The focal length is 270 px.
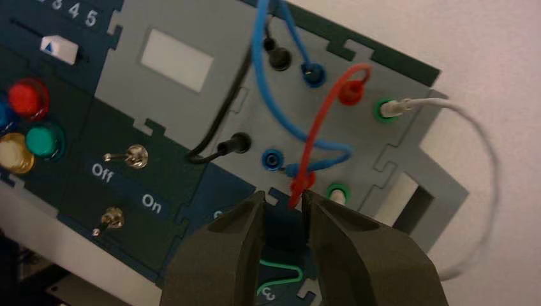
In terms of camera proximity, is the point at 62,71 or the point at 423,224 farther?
the point at 62,71

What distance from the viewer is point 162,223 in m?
0.198

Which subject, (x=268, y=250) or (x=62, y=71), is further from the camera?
(x=62, y=71)

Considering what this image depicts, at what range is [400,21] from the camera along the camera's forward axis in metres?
0.223

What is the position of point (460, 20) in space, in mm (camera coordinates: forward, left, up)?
(214, -152, 104)

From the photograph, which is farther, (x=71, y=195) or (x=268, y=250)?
(x=71, y=195)

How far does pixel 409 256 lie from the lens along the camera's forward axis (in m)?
0.072

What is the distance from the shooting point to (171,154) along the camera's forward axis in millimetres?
189

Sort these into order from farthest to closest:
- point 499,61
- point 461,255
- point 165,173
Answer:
1. point 461,255
2. point 499,61
3. point 165,173

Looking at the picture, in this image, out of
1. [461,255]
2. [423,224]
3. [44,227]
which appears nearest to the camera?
[423,224]

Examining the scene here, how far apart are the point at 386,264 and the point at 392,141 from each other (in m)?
0.101

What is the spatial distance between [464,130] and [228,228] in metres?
0.225

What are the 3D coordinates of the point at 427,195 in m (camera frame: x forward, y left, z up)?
(0.162, -0.095, -0.027)

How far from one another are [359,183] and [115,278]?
0.318m

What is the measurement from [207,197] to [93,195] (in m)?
0.096

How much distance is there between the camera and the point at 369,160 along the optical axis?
160 millimetres

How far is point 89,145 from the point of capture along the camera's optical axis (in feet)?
0.667

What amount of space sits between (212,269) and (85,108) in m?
0.188

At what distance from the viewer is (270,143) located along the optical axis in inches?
6.78

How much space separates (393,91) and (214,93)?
109mm

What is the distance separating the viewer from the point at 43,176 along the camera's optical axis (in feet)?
0.710

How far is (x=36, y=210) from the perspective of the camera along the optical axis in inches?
13.23

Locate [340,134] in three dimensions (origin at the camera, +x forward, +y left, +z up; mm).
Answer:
(162, -43, 10)
